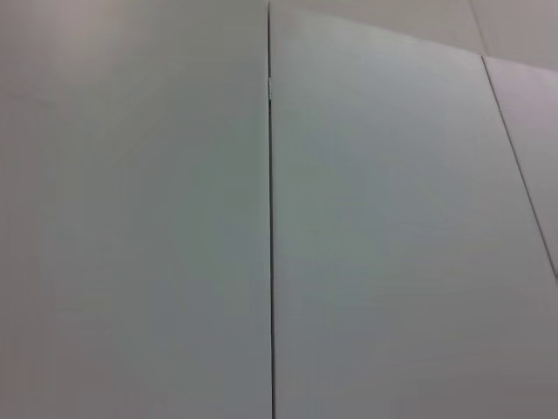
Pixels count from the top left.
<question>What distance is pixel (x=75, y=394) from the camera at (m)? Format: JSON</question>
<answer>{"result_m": 0.447}</answer>
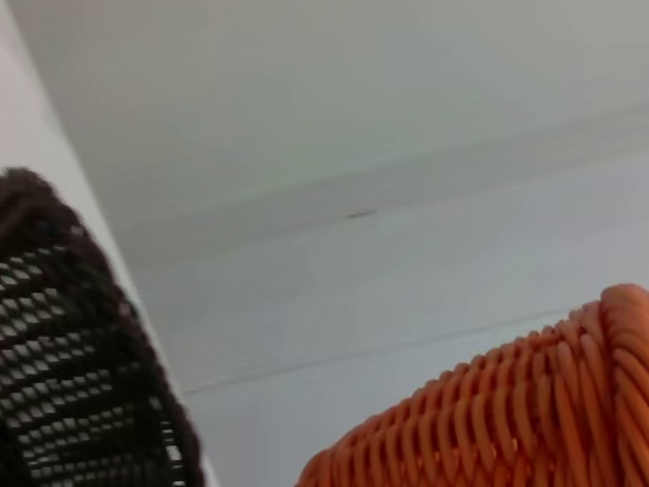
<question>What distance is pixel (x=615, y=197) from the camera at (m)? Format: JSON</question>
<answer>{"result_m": 0.993}</answer>
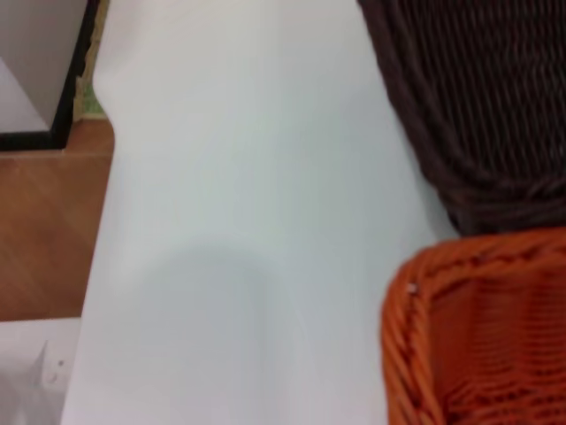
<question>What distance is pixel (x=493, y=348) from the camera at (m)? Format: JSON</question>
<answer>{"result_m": 0.263}</answer>
